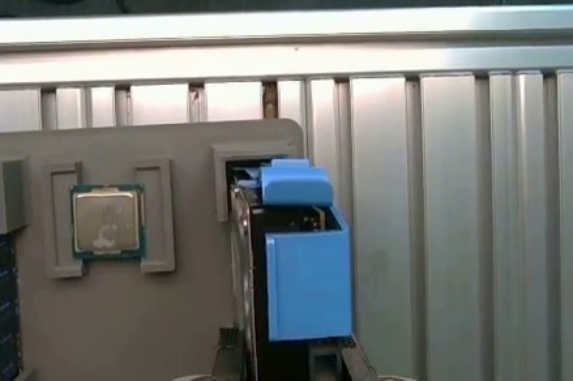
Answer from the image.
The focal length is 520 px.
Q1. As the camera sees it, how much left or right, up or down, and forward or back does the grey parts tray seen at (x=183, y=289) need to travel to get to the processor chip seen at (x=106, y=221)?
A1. Left: 0.037 m, up: 0.038 m and back: 0.014 m

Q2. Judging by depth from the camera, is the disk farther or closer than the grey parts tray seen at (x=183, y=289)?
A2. Closer

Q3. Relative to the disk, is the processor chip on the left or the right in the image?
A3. Left

